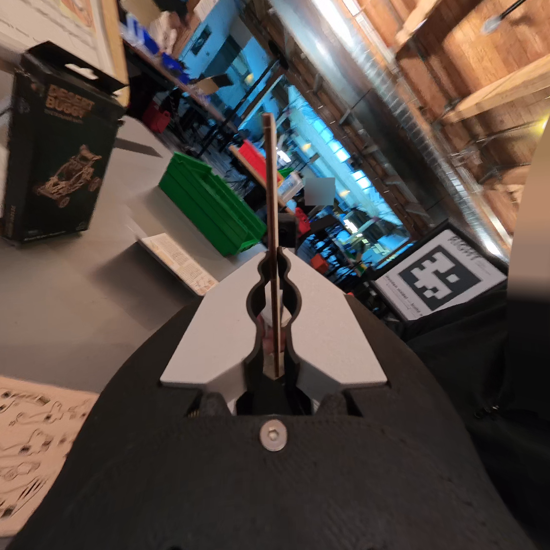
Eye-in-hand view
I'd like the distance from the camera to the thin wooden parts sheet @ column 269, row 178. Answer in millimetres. 115 millimetres.
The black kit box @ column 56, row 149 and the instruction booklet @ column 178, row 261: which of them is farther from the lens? The instruction booklet.
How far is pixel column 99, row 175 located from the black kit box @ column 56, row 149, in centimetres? 6.8 centimetres.
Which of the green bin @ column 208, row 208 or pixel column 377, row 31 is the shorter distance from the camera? The green bin @ column 208, row 208.
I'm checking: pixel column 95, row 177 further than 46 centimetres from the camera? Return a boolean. False
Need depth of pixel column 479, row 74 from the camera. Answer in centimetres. 291.9 centimetres.
